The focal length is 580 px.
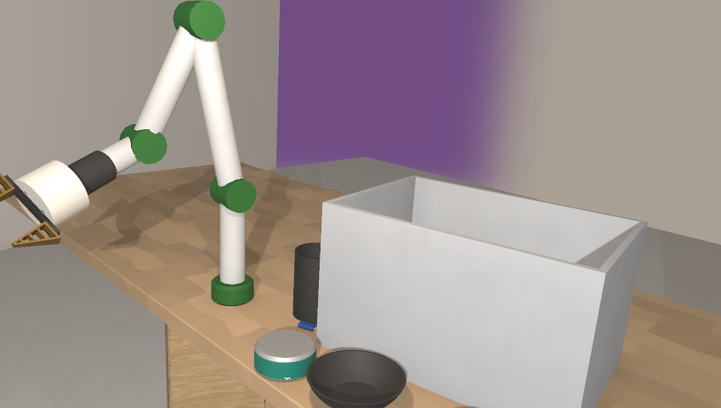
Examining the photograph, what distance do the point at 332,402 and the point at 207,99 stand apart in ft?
1.573

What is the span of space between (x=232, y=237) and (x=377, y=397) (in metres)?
0.370

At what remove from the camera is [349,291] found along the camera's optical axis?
32.40 inches

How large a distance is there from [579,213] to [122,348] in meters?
2.240

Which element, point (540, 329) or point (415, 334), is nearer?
point (540, 329)

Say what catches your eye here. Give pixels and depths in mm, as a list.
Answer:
- bowl (355, 379): 780 mm
- can (284, 354): 773 mm

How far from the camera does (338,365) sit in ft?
2.576

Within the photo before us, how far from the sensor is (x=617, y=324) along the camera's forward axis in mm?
778

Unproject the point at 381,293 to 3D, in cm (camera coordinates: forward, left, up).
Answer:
(79.1, -2.8, -12.1)

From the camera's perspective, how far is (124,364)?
2.424 meters

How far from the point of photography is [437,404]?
2.451 ft

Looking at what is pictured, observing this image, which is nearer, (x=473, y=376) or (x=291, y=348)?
(x=473, y=376)

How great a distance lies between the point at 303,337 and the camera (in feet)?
2.691

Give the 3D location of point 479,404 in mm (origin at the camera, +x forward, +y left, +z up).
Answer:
(735, -150, -252)

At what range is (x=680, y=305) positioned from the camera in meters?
1.099

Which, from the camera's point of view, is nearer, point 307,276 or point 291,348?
point 291,348

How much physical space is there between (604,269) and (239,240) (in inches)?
22.57

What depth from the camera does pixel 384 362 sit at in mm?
781
